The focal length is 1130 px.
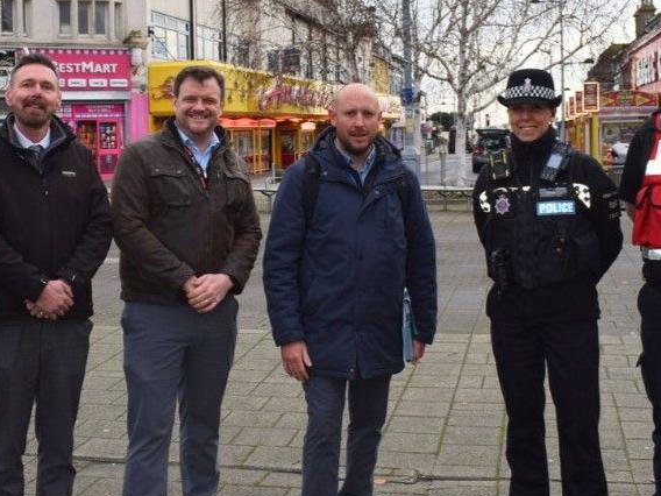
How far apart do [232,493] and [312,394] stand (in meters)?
1.08

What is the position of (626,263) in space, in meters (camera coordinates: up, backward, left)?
(-0.21, -14.90, -3.87)

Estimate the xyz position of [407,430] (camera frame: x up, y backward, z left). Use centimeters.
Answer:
(-107, -661, -45)

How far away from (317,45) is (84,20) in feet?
32.1

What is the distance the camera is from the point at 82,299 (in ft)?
14.6

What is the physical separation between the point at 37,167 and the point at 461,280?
31.5ft

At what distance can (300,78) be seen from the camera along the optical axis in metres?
45.8

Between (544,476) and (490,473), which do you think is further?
(490,473)

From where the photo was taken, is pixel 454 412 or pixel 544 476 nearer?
pixel 544 476

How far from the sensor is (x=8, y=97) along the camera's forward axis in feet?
14.6

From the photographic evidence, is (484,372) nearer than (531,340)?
No

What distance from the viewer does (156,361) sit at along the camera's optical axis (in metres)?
4.65

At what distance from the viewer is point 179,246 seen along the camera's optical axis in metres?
4.68

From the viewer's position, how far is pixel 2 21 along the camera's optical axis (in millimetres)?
36659

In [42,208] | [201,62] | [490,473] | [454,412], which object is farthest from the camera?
[201,62]

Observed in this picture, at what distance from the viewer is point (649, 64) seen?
4944 centimetres

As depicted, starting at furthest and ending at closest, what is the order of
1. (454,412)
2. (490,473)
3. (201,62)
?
(201,62)
(454,412)
(490,473)

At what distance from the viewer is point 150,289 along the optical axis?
4.66m

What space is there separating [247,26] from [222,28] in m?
6.04

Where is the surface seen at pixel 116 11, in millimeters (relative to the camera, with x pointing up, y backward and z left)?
(8098, -38363, 7300)

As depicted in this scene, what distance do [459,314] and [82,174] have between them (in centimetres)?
677

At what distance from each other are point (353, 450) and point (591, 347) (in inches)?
43.0

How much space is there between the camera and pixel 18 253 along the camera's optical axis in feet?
14.1
